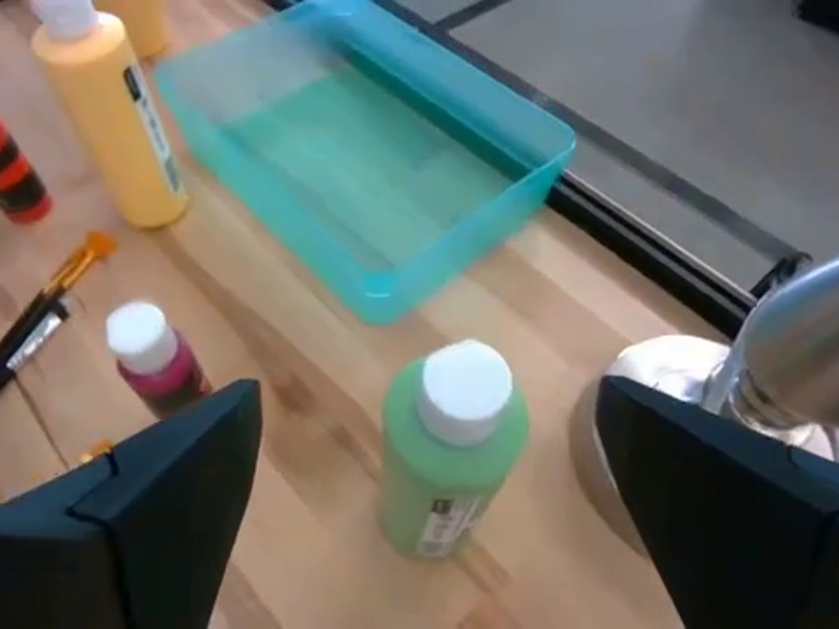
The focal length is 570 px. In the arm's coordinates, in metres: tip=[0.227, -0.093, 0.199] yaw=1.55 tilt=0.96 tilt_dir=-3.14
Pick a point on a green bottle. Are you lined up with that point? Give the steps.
Green bottle: at (457, 416)
Where the gripper would land if it went straight down: (420, 584)
Gap right in the image ~ 0.008 m
Gap up in the image ~ 0.021 m
Image right, in the arm's axes = (cos(yaw), sin(yaw)) = (cos(1.55), sin(1.55)) = (0.021, 1.000)
Image up, in the arm's axes = (-sin(yaw), cos(yaw)) = (-1.000, 0.021)
Move = gap right * image right + gap up * image up = 0.008 * (0.021, 1.000) + 0.021 * (-1.000, 0.021) = (-0.021, 0.008) m
New position = tip + move = (0.227, -0.093) + (-0.021, 0.008) = (0.206, -0.085) m
Length of the move = sqrt((-0.021)**2 + 0.008**2) = 0.022 m
Lined up (within 0.02 m)? 0.022 >= 0.02, so no
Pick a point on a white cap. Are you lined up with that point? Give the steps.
White cap: at (465, 378)
Where the gripper would land if it went straight down: (420, 584)
Gap right in the image ~ 0.011 m
Gap up in the image ~ 0.033 m
Image right, in the arm's axes = (cos(yaw), sin(yaw)) = (cos(1.55), sin(1.55)) = (0.021, 1.000)
Image up, in the arm's axes = (-sin(yaw), cos(yaw)) = (-1.000, 0.021)
Move = gap right * image right + gap up * image up = 0.011 * (0.021, 1.000) + 0.033 * (-1.000, 0.021) = (-0.033, 0.012) m
New position = tip + move = (0.227, -0.093) + (-0.033, 0.012) = (0.194, -0.081) m
Length of the move = sqrt((-0.033)**2 + 0.012**2) = 0.035 m
Lined up (within 0.02 m)? 0.035 >= 0.02, so no
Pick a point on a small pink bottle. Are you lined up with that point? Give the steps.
Small pink bottle: at (158, 366)
Where the gripper would land if it went straight down: (420, 584)
Gap right in the image ~ -0.119 m
Gap up in the image ~ 0.077 m
Image right, in the arm's axes = (cos(yaw), sin(yaw)) = (cos(1.55), sin(1.55)) = (0.021, 1.000)
Image up, in the arm's axes = (-sin(yaw), cos(yaw)) = (-1.000, 0.021)
Move = gap right * image right + gap up * image up = -0.119 * (0.021, 1.000) + 0.077 * (-1.000, 0.021) = (-0.079, -0.117) m
New position = tip + move = (0.227, -0.093) + (-0.079, -0.117) = (0.148, -0.210) m
Length of the move = sqrt((-0.079)**2 + (-0.117)**2) = 0.141 m
Lined up (within 0.02 m)? 0.141 >= 0.02, so no
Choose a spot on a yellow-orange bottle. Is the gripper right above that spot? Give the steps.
Yellow-orange bottle: at (81, 42)
Where the gripper would land if it went straight down: (420, 584)
Gap right in the image ~ -0.177 m
Gap up in the image ~ 0.236 m
Image right, in the arm's axes = (cos(yaw), sin(yaw)) = (cos(1.55), sin(1.55)) = (0.021, 1.000)
Image up, in the arm's axes = (-sin(yaw), cos(yaw)) = (-1.000, 0.021)
Move = gap right * image right + gap up * image up = -0.177 * (0.021, 1.000) + 0.236 * (-1.000, 0.021) = (-0.240, -0.172) m
New position = tip + move = (0.227, -0.093) + (-0.240, -0.172) = (-0.013, -0.265) m
Length of the move = sqrt((-0.240)**2 + (-0.172)**2) = 0.295 m
Lined up (within 0.02 m)? 0.295 >= 0.02, so no
